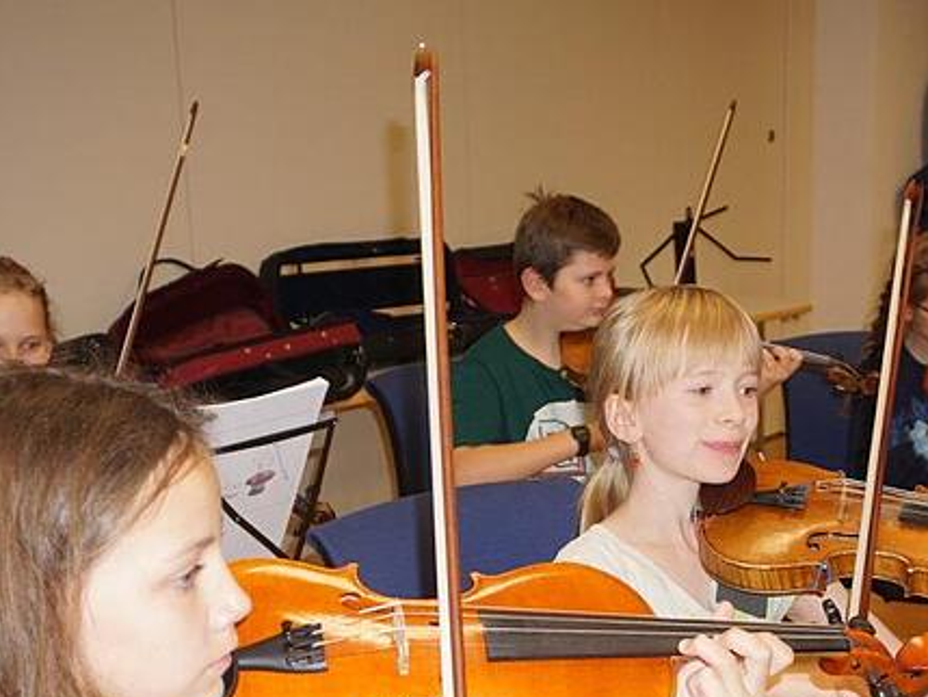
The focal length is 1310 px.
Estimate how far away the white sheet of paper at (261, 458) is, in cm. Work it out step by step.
Endpoints: (268, 393), (268, 556)
Physical size ≈ 26.6 cm
Apparent size = 556 - 393 = 163 px
Depth = focal length * physical size / apparent size = 1310 * 26.6 / 163 = 213.8 cm
